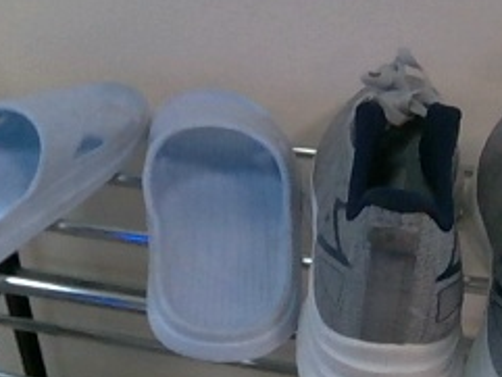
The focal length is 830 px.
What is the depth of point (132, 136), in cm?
57.1
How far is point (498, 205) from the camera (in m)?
0.457
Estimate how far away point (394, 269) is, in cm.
37.4
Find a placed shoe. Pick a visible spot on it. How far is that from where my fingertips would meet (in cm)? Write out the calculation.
Where the fingertips would meet: at (336, 352), depth: about 10.0 cm
Placed shoe: at (380, 321), depth: about 38.2 cm
Ahead = object depth - fingertip depth = 38.2 - 10.0 = 28.2 cm
Right of the fingertips: about 4.2 cm
Down from the fingertips: about 4.9 cm
Total distance = sqrt(ahead^2 + right^2 + down^2) = sqrt(28.2^2 + 4.2^2 + 4.9^2) = 28.9 cm
